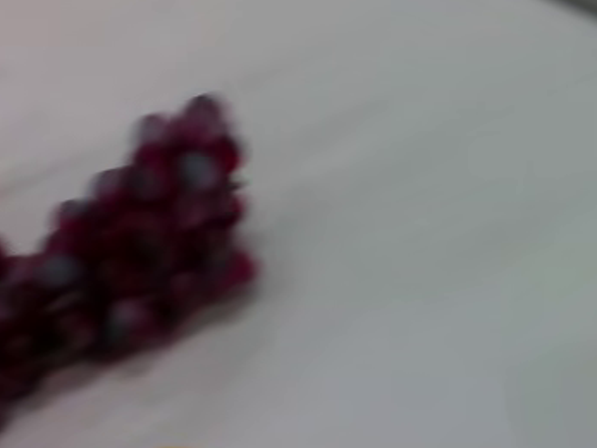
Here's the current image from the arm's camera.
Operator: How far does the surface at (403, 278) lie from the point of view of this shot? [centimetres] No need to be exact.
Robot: 47 centimetres
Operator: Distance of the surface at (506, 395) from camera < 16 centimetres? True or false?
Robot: false
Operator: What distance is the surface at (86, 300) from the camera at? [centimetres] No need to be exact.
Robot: 43 centimetres
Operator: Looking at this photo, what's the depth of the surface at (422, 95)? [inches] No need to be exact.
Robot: 23 inches
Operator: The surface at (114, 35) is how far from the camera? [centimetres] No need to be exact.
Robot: 67 centimetres
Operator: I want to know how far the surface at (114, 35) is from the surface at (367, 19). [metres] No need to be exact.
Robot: 0.16 metres
